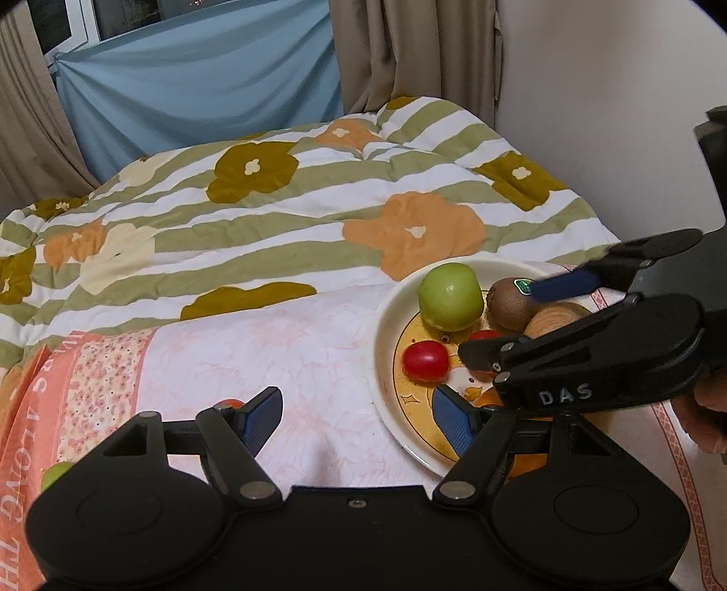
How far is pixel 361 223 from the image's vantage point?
66.4 centimetres

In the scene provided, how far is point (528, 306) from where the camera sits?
0.776 feet

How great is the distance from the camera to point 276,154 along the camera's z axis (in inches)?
30.72

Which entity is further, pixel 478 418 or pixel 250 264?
pixel 250 264

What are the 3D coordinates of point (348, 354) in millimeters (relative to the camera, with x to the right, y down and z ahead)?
(-7, 30, 270)

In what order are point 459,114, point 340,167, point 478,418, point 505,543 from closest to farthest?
point 505,543
point 478,418
point 340,167
point 459,114

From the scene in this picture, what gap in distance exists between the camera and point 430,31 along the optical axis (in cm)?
82.1

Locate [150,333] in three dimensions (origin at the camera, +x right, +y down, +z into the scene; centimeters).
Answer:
(-21.7, 1.8, 30.7)

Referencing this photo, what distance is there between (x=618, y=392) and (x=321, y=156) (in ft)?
2.61

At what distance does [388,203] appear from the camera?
2.281ft

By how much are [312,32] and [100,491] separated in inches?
56.77

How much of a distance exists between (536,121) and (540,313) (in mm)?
1121

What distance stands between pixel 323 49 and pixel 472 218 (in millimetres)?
992

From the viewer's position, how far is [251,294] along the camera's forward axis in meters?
0.57

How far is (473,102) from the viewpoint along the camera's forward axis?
1122mm

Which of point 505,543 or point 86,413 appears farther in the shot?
point 86,413

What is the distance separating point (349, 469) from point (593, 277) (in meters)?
0.20

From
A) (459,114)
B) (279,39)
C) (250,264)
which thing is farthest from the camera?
(279,39)

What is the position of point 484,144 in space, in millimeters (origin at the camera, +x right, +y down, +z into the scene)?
(361, -492, 828)

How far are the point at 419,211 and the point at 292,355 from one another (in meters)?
0.50

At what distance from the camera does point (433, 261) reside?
0.60 m

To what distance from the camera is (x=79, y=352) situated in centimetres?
28.8

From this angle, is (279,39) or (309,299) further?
(279,39)
